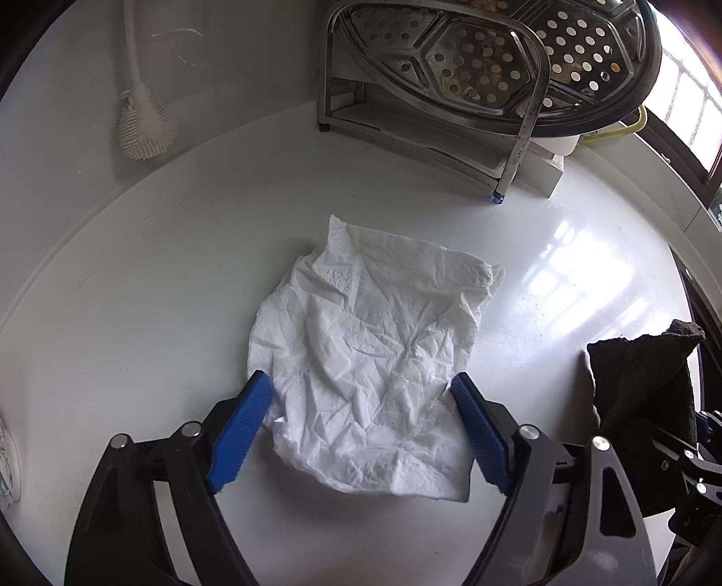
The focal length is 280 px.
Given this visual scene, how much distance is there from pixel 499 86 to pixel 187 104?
0.823ft

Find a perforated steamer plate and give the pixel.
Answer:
(496, 54)

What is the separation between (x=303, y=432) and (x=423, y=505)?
62 mm

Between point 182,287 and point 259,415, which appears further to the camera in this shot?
point 182,287

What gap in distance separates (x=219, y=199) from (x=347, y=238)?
0.125 m

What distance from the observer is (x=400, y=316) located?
0.136 meters

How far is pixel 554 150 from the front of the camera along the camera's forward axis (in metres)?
0.164

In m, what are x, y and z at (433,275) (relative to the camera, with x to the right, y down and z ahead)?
(0.039, -0.014, 0.142)

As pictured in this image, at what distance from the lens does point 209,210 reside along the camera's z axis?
0.611 ft

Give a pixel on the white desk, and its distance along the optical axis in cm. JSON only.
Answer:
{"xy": [135, 270], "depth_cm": 15.1}

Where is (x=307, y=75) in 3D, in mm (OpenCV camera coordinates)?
(-57, -243, 219)

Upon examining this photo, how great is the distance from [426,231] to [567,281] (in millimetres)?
123

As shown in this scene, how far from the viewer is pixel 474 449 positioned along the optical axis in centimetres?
8.2

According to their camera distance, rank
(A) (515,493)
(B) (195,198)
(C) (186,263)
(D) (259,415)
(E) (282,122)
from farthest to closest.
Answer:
(E) (282,122)
(B) (195,198)
(C) (186,263)
(D) (259,415)
(A) (515,493)

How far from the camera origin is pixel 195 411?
0.108 metres

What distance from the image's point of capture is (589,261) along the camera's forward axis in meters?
0.192

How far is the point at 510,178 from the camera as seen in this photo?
0.642ft

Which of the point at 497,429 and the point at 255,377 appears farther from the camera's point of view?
the point at 255,377

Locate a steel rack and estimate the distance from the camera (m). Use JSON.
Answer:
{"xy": [432, 112], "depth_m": 0.199}

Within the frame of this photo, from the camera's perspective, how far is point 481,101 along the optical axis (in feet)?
0.554
